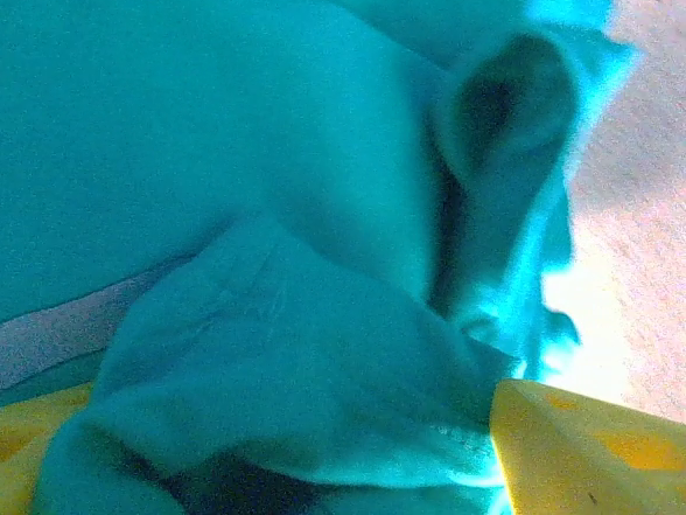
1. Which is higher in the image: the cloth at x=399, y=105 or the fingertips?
the cloth at x=399, y=105
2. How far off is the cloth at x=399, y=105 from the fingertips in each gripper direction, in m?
0.023 m to the right, 0.045 m up, 0.072 m forward
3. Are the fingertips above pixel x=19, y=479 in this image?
yes
